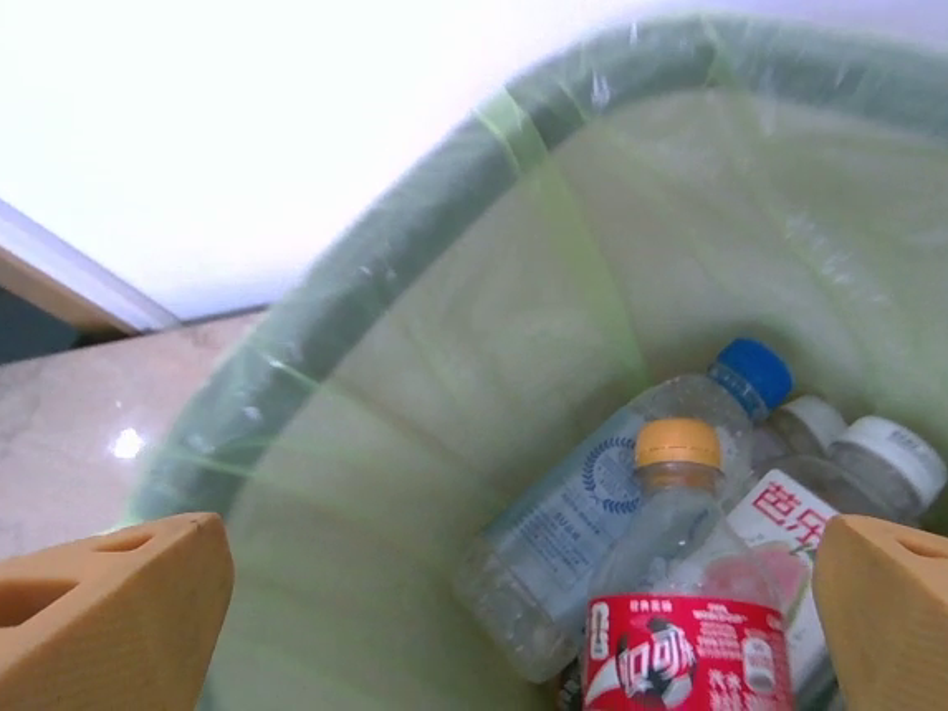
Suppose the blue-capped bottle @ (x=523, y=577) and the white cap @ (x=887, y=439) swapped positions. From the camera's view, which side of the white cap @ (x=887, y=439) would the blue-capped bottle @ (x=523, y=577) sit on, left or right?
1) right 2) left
1

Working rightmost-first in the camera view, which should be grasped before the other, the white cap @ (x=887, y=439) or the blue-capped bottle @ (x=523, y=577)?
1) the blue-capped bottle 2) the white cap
2

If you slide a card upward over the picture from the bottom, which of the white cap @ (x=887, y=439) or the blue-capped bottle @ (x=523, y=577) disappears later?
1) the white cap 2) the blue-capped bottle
1

